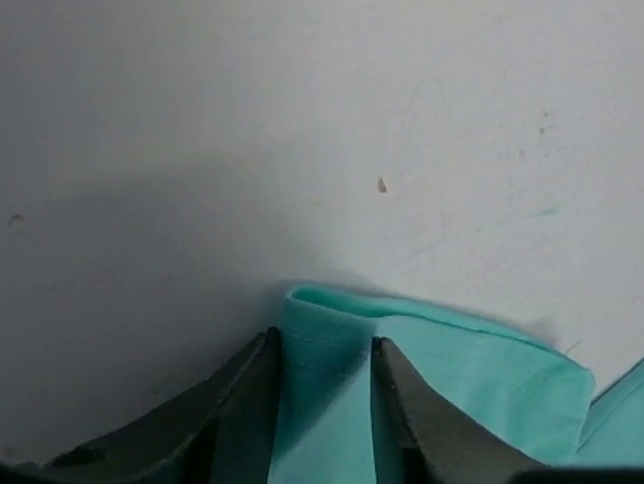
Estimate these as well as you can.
whats closer to the camera pixel (383, 333) or pixel (593, 344)
pixel (383, 333)
am i right that pixel (195, 308) is further from camera than pixel (582, 55)
Answer yes or no.
no
How far is pixel (139, 391) from me, looking through this camera?
13.1 centimetres
Seen from the camera, which is farther off, pixel (283, 97) or pixel (408, 251)?
pixel (408, 251)
How far does pixel (139, 391) sit from pixel (383, 333)?
7.0 centimetres
